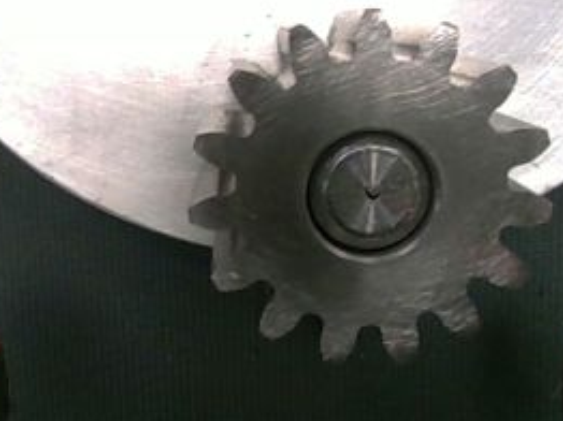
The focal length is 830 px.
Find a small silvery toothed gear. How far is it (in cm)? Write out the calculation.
Position in the image: (364, 196)
Opposite edges: (363, 14), (373, 325)
Size in pixels = √((373 − 363)² + (325 − 14)²) = 311 px
Real size ≈ 3.7 cm
Depth = focal length × real size / size in pixels = 830 × 3.7 / 311 = 9.9 cm
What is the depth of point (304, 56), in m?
0.095
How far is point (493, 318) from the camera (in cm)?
13.4
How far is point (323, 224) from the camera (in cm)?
9.8
